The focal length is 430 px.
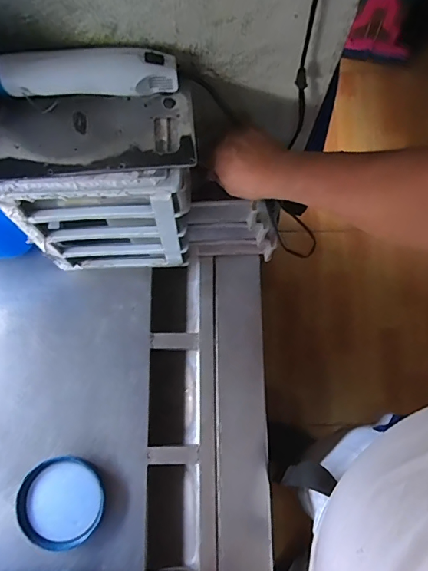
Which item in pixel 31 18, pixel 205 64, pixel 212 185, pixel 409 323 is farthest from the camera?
pixel 409 323

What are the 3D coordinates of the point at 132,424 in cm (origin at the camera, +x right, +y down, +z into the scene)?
(-12.8, 21.9, 66.4)

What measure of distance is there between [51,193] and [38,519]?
18.43 inches

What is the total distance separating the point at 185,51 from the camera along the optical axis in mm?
498

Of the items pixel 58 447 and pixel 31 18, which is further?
pixel 58 447

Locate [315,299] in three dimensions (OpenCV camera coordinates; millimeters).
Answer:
(316, 45, 1327)

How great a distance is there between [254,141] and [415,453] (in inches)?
14.50

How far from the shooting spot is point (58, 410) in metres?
0.67

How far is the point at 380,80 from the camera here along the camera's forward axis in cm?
165.1

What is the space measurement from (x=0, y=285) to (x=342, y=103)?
1452 mm

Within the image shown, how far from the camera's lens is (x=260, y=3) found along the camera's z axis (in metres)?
0.44

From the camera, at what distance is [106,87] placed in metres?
0.49

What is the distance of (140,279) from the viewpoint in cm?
72.3

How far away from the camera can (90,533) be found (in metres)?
0.61

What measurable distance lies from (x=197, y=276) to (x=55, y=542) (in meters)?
0.46

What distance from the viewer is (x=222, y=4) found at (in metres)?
0.45

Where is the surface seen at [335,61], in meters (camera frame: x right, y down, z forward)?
(0.146, -0.268, 0.524)

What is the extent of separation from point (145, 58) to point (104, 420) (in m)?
0.50

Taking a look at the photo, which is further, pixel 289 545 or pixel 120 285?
pixel 289 545

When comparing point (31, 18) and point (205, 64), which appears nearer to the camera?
point (31, 18)

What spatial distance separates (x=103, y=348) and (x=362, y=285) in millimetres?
884

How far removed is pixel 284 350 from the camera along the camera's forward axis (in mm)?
1335

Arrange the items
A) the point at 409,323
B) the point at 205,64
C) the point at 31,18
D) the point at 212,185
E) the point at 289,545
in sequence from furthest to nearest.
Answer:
the point at 409,323 → the point at 289,545 → the point at 212,185 → the point at 205,64 → the point at 31,18
